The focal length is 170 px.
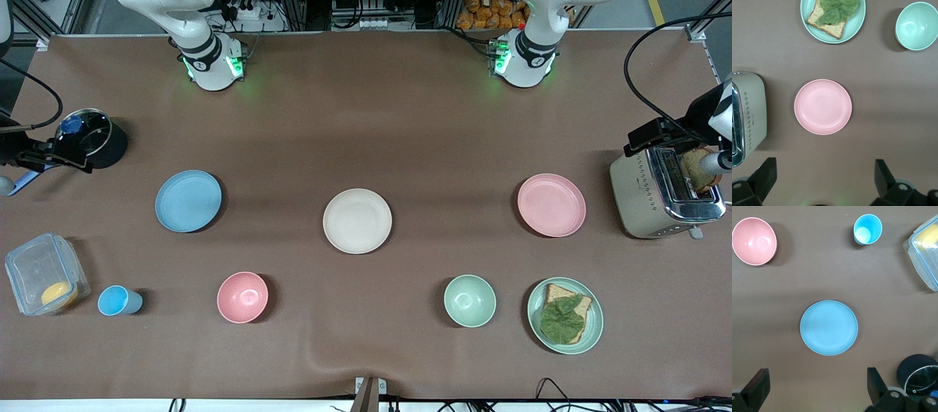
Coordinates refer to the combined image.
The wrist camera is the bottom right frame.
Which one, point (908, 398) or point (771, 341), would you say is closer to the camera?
point (908, 398)

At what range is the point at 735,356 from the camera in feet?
2.034

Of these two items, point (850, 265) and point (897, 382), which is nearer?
point (850, 265)

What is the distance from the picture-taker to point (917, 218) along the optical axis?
1.725ft

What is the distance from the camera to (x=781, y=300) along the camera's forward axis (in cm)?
57.6

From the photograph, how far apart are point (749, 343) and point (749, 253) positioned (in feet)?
1.056

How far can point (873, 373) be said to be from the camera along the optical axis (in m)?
0.134

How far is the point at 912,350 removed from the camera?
2.022 feet

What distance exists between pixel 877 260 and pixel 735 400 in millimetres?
539

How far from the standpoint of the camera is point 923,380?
2.016ft

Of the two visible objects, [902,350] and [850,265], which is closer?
[850,265]

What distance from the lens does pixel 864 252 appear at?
1.791ft

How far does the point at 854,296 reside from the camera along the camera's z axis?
57.5cm

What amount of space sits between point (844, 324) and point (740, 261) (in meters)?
0.418

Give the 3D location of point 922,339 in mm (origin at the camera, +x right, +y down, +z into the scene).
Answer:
(318, 110, 607)

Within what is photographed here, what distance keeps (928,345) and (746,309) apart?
0.675 metres

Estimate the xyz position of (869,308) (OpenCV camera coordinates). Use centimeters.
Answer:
(12.0, -0.4, 58.4)
